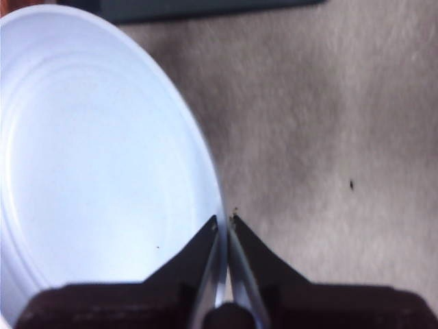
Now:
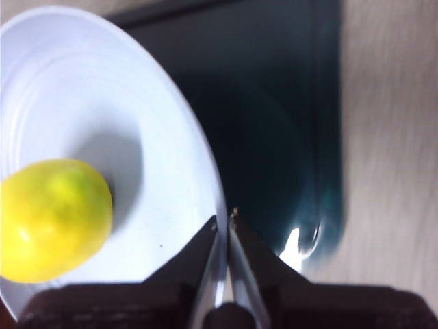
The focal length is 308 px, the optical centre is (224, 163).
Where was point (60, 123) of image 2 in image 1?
out of view
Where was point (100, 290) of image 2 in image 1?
on the gripper
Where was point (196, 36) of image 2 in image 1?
out of view
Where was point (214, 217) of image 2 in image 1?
on the gripper
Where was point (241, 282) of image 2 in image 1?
on the gripper
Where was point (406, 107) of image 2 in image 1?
out of view
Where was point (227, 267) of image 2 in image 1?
on the gripper
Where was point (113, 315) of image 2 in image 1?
on the gripper
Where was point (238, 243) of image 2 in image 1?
on the gripper
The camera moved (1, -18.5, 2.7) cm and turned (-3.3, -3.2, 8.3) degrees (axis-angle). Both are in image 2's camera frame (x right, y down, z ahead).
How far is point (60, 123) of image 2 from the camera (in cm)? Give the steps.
Match in image 1: out of view, so can't triangulate
Estimated depth: about 18.2 cm
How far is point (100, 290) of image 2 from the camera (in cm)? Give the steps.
Match in image 1: it moves with the camera, so can't triangulate
Estimated depth: about 5.7 cm
